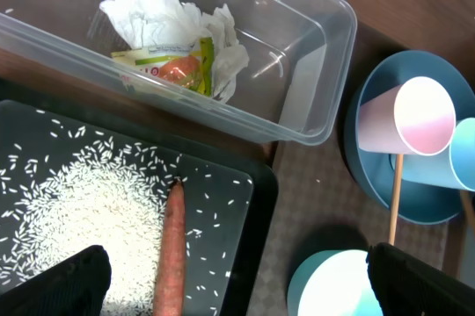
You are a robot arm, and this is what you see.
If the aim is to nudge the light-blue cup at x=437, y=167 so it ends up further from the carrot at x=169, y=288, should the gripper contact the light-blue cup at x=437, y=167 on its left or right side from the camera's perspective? left
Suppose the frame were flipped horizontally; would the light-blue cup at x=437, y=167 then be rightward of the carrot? no
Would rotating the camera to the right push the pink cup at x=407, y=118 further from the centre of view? no
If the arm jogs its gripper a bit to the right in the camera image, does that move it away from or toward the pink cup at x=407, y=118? toward
